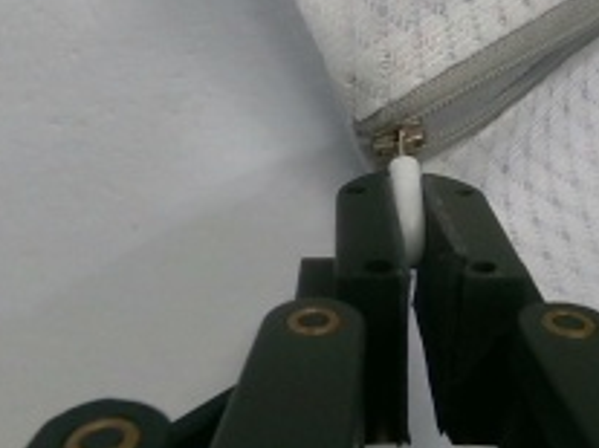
Looking through the camera, the small metal slider at (406, 140) is about 11.5 cm away.
Measured from the camera, point (189, 232) is 11.7 cm away.
The estimated distance from point (163, 333) to the small metal slider at (406, 140) is 5.5 cm.
The estimated depth of point (244, 348) from the camera is 11.2 cm.
The range from the camera to point (368, 197) is 9.9 cm.
From the viewpoint of this photo, point (163, 333) is 11.0 cm away.
